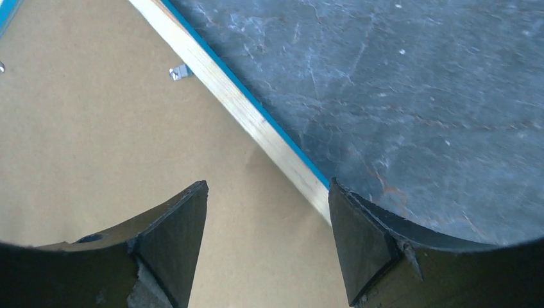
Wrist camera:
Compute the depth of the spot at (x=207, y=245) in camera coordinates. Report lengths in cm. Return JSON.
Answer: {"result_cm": 21.6}
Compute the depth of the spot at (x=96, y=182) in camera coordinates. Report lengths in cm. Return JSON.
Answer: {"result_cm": 22.4}
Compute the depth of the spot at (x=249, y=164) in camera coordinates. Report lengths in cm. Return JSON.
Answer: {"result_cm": 19.6}
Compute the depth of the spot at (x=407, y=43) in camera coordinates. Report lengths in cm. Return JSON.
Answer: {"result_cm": 16.4}
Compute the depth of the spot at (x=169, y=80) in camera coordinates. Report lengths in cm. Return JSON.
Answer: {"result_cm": 19.5}
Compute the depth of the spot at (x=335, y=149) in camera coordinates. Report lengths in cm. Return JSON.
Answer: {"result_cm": 18.5}
